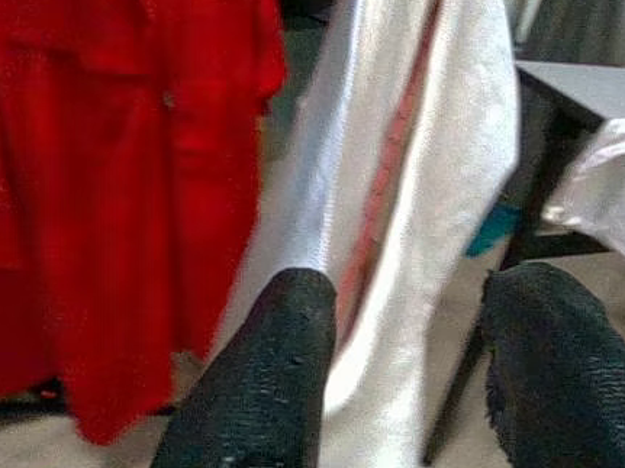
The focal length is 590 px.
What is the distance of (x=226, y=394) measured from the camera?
2.63 inches

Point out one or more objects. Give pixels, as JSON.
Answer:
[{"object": "white garment", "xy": [409, 178]}]

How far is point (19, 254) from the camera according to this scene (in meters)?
0.63

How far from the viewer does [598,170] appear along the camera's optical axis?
52.4 cm

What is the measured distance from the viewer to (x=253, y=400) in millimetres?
65

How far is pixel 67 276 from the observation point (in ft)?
2.29

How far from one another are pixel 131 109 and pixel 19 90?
12.6 centimetres

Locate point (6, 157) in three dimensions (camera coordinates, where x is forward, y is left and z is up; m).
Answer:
(0.593, 0.296, 0.075)

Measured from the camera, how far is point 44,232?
2.145 feet

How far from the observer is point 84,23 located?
59.2 cm

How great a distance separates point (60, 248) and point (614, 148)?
590 millimetres

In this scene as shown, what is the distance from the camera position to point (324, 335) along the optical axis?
0.273ft

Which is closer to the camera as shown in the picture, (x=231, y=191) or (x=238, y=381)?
(x=238, y=381)

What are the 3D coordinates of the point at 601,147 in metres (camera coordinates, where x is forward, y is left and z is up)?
(0.523, -0.271, 0.082)

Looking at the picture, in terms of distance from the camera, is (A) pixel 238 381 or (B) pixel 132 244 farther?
(B) pixel 132 244

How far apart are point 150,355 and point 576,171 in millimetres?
611

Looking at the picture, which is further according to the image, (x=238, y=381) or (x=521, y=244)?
(x=521, y=244)

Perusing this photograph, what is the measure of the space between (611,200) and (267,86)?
471 mm
